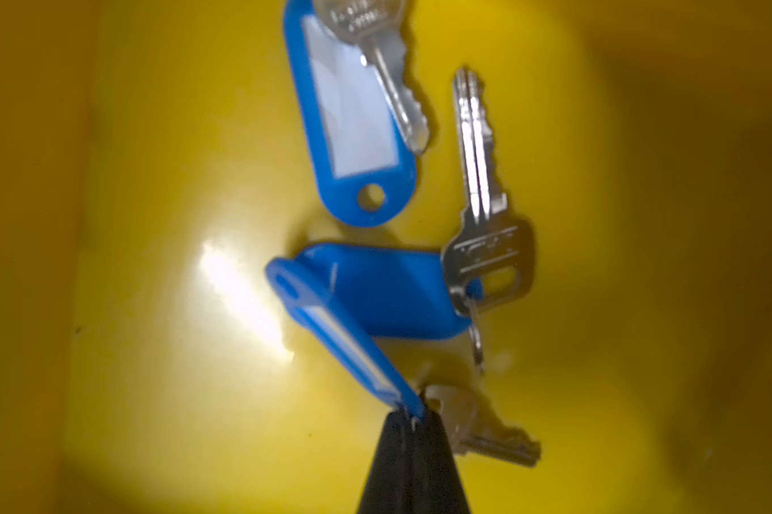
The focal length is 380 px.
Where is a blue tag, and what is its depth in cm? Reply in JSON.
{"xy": [359, 153], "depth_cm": 8.1}
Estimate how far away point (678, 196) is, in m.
0.098
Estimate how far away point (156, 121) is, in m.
0.077
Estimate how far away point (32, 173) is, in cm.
6.6
